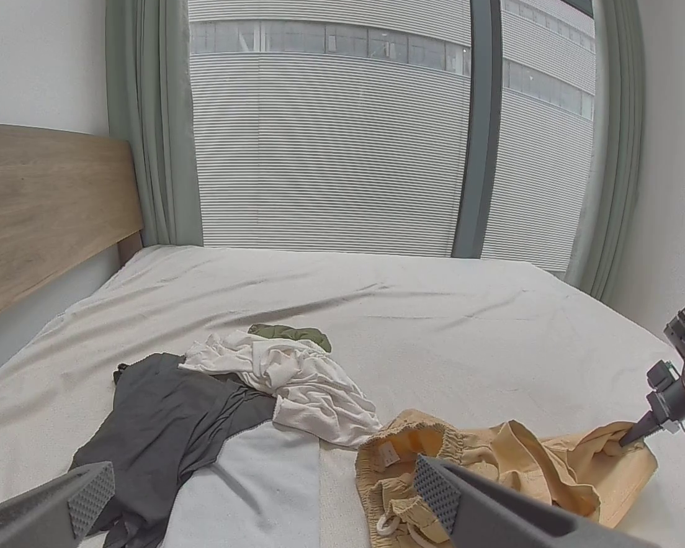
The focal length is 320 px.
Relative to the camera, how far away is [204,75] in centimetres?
125.5

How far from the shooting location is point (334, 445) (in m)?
0.424

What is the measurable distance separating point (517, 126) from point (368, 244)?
99.9 cm

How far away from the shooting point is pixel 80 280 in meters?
0.784

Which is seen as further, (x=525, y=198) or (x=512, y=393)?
(x=525, y=198)

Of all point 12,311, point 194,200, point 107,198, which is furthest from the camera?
point 194,200

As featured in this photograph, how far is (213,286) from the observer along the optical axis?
895 mm

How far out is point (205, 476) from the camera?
0.301 metres

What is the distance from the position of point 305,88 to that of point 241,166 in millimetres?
471

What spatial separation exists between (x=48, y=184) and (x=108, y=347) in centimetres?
48.8

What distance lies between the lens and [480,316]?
36.57 inches

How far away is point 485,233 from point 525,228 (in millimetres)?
284

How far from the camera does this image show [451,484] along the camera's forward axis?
80mm

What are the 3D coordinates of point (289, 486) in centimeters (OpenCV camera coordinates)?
(-5.2, 25.2, 33.1)

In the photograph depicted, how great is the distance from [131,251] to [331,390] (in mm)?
1205

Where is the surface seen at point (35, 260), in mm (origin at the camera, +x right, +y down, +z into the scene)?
(-700, -49, 528)

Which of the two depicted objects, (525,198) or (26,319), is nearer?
(26,319)

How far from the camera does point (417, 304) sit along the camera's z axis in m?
0.953

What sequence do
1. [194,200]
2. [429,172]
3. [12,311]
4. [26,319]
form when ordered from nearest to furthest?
[12,311], [26,319], [194,200], [429,172]

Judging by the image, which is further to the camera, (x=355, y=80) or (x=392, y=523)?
(x=355, y=80)

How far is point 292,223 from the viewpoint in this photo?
1544 millimetres

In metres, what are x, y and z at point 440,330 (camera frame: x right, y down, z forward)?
(0.247, 0.136, 0.808)

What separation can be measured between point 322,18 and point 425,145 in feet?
2.533
